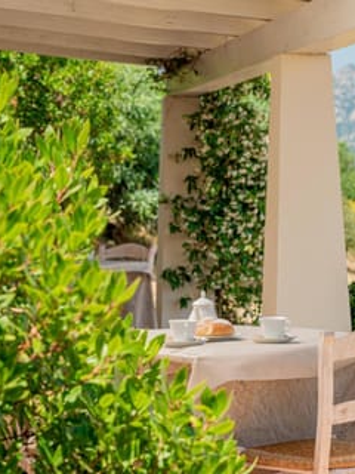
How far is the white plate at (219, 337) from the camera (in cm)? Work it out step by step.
Opposite edges: (201, 338), (239, 336)
Actual span ~ 16.5 cm
Apparent span = sqrt((239 - 201)**2 + (338 - 336)**2) = 38 px
Focal length ~ 950 px
Distance from the camera = focal length * actual span / apparent span = 950 * 16.5 / 38 = 412.5 cm
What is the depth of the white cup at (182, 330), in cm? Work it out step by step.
Opposite edges: (168, 330), (195, 330)
Actual span ~ 11.1 cm
Apparent span = 195 - 168 = 27 px
Distance from the camera = focal length * actual span / apparent span = 950 * 11.1 / 27 = 390.6 cm
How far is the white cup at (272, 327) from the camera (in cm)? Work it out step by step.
Opposite edges: (259, 327), (288, 327)
Actual span ~ 12.1 cm
Apparent span = 288 - 259 = 29 px
Distance from the camera = focal length * actual span / apparent span = 950 * 12.1 / 29 = 396.4 cm
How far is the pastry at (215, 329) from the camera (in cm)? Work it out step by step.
Opposite edges: (195, 328), (234, 327)
Actual span ~ 16.6 cm
Apparent span = sqrt((234 - 195)**2 + (328 - 327)**2) = 39 px
Distance from the camera = focal length * actual span / apparent span = 950 * 16.6 / 39 = 404.4 cm
